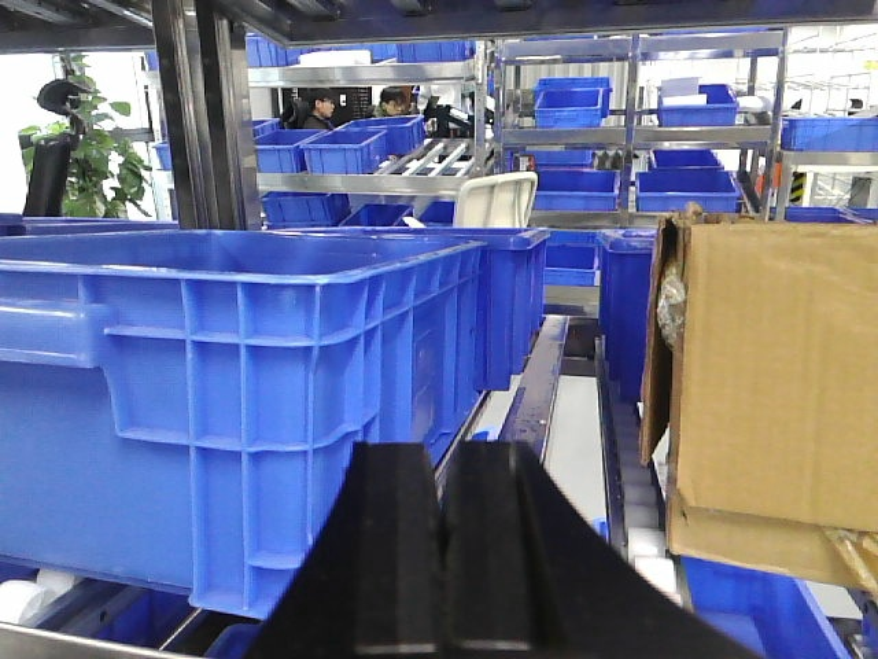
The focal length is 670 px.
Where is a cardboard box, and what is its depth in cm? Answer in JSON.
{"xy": [763, 390], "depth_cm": 36.4}
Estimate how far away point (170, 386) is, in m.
0.32
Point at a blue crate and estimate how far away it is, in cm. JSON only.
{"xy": [194, 383], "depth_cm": 31.2}
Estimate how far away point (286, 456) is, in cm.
31.4
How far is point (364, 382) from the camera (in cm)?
35.5
